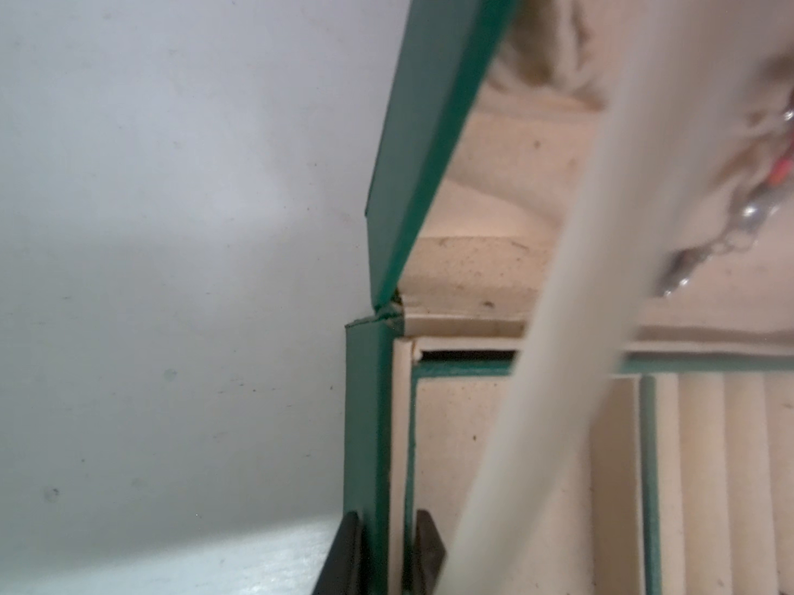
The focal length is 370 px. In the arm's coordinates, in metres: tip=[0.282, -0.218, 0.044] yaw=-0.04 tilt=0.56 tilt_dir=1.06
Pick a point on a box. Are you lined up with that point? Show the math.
Box: pixel (697, 466)
Going straight down, the gripper lands at: (359, 472)
Gap right in the picture ≈ 0.107 m
Gap up in the picture ≈ 0.005 m
Picture right, in the arm's axes = (cos(yaw), sin(yaw)) = (cos(-0.04), sin(-0.04)) = (0.999, -0.040)
Picture up, in the arm's axes = (-sin(yaw), cos(yaw)) = (0.040, 0.999)
Move = gap right * picture right + gap up * picture up = 0.107 * (0.999, -0.040) + 0.005 * (0.040, 0.999) = (0.107, 0.001) m
Goal = tip + move = (0.282, -0.218) + (0.107, 0.001) = (0.389, -0.217) m
Distance to move = sqrt(0.107^2 + 0.001^2) = 0.107 m
Lined up (within 0.02 m)? 0.107 >= 0.02, so no
